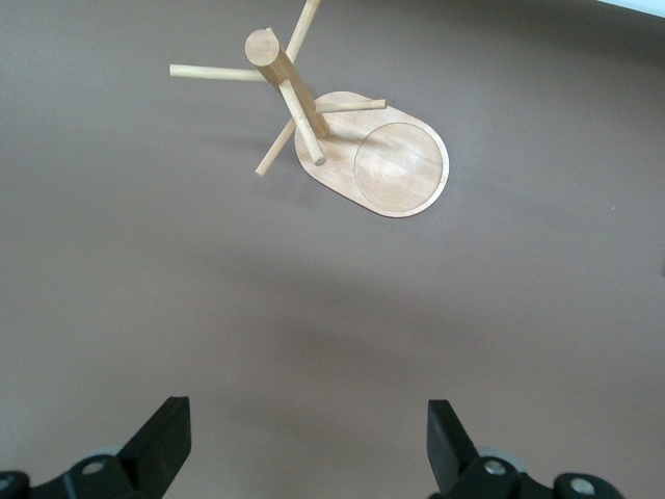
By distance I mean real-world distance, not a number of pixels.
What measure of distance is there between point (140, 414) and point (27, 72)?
21.48 inches

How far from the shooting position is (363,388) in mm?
595

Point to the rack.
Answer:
[312, 115]

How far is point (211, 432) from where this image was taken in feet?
2.06

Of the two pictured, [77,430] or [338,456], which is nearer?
[338,456]

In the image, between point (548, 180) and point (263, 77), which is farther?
point (548, 180)

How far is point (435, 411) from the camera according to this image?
14.5cm

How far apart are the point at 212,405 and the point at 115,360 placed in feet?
0.56

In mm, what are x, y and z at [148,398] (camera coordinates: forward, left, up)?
(632, 297, -229)

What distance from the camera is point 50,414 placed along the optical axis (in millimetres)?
652

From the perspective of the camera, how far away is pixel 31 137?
60.2 cm

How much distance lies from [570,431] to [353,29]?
25.18 inches

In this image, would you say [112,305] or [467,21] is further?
[112,305]

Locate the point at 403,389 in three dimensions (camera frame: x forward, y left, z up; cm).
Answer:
(58.9, -9.9, -19.8)

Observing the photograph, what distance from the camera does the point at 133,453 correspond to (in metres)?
0.11

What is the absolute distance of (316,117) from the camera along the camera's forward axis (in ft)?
1.49

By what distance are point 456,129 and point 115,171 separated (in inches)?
19.50

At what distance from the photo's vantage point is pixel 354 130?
549 millimetres
